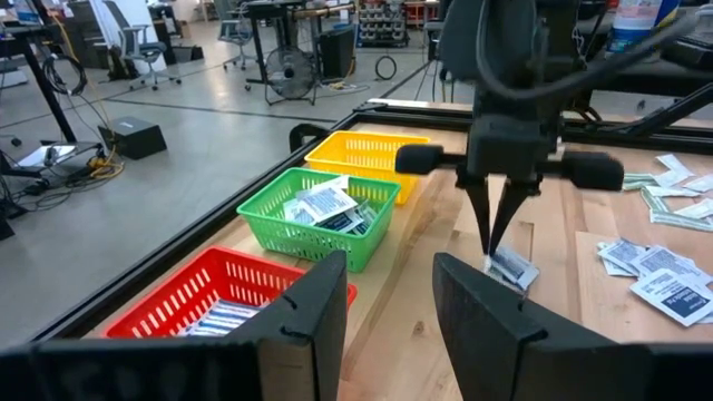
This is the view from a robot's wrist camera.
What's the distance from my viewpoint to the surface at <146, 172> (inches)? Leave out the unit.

104.9

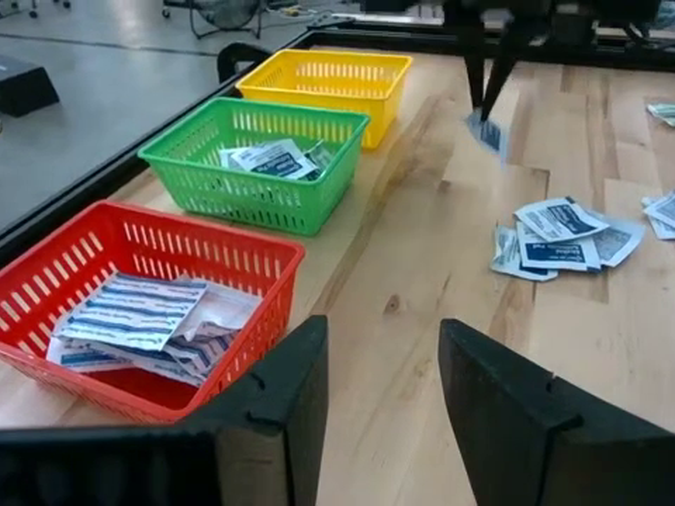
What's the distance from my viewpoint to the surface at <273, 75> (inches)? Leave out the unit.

19.2

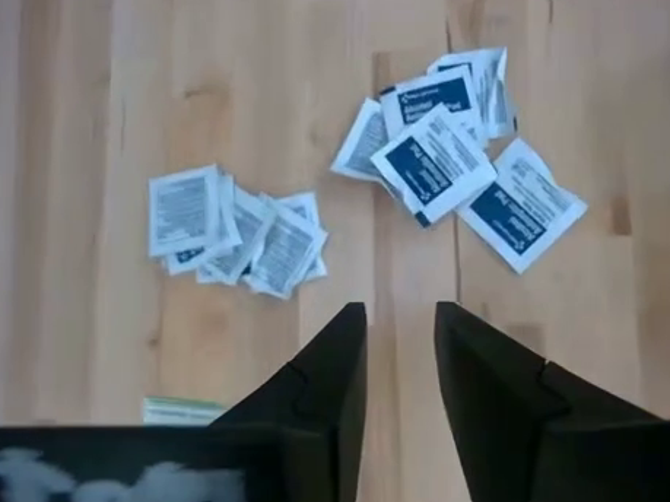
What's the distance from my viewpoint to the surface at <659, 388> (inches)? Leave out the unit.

8.6

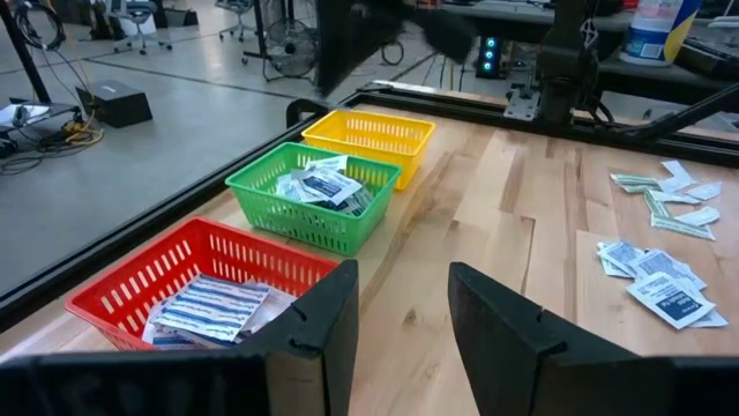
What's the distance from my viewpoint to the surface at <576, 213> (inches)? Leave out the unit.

17.5

